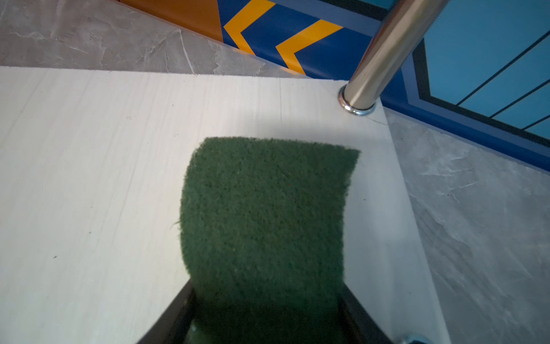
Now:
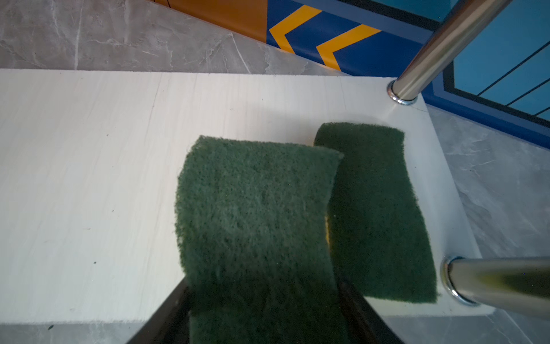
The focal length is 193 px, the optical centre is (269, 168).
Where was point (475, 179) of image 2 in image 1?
[453, 205]
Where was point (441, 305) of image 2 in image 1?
out of view
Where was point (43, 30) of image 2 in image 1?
out of view
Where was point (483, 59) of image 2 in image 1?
[460, 61]
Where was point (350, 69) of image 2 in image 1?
[315, 72]
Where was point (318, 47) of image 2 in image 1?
[278, 47]
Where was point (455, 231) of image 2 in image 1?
[414, 296]
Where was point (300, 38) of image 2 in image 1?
[257, 37]
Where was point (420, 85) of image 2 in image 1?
[375, 91]
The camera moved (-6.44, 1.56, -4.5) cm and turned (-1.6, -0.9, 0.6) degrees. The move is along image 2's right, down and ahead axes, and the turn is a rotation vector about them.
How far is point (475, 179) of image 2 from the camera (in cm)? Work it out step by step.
Same point in image 1: (453, 205)
Lens distortion: small
With the camera's turn undone = (453, 205) rotated by (1.6, 0.9, -0.6) degrees = (458, 198)
Disparity in y = 198 − 179 = 19 px
Pixels from centre = 198 − 168 = 30 px
Depth = (focal length × move down − pixels from centre × move ahead) ÷ disparity = (193 × 1.56 − 30 × (-4.5)) ÷ 19 = (301.08 − (-135)) ÷ 19 = 436.08 ÷ 19 = 23.0 cm
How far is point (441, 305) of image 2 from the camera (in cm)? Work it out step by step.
Same point in image 1: out of view, so can't triangulate
Depth ≈ 13.3 cm
